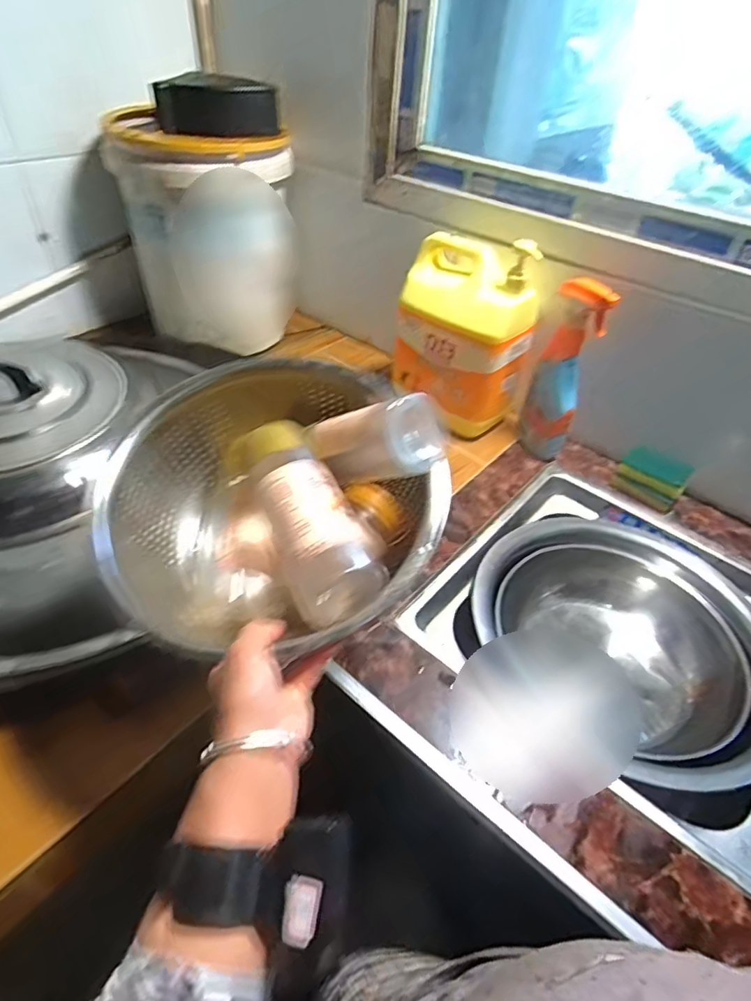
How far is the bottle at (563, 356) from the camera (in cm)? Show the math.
Edge pixels: (594, 279), (527, 452)
Actual size ≈ 27.5 cm
Size in the image = sqrt((594 - 527)^2 + (452 - 279)^2) = 186 px
Focal length ≈ 540 px
Depth = focal length * actual size / size in the image = 540 * 27.5 / 186 = 79.8 cm
